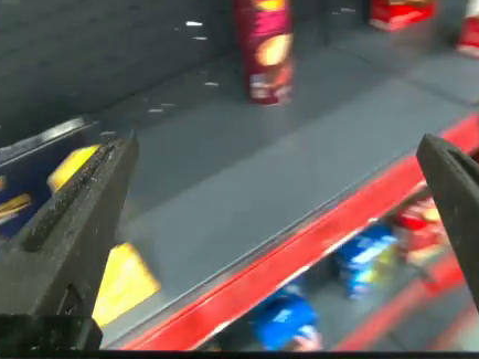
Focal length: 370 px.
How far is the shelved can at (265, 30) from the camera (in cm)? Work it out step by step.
Actual size: about 6.8 cm
Opposite edges: (237, 33), (290, 29)
Size in pixels = sqrt((290 - 237)^2 + (33 - 29)^2) = 53 px
Distance from the camera = focal length * actual size / size in pixels = 370 * 6.8 / 53 = 47.5 cm
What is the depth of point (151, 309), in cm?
32.5
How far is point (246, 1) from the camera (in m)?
0.438
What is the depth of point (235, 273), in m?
0.339
